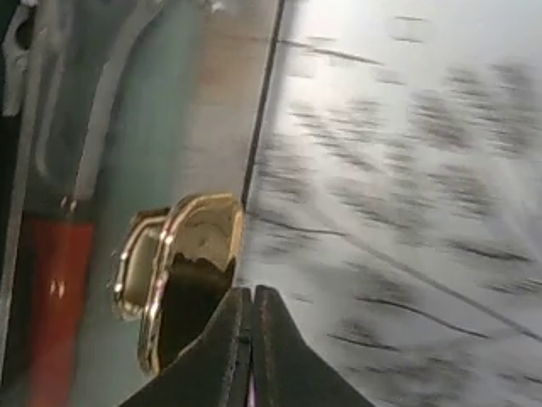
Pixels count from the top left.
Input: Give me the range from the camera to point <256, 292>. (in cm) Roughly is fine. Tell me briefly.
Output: The z-distance from the camera to point <256, 292> is 14 cm.
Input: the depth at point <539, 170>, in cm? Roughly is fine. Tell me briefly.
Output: Point <539, 170> lies at roughly 14 cm from the camera.
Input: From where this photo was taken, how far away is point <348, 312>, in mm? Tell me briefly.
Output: Point <348, 312> has a depth from the camera of 168 mm.
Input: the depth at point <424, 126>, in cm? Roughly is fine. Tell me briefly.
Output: Point <424, 126> lies at roughly 16 cm from the camera.
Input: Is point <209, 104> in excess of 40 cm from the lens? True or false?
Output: False
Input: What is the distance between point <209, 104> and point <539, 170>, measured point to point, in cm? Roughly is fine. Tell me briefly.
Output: The distance of point <209, 104> from point <539, 170> is about 9 cm.
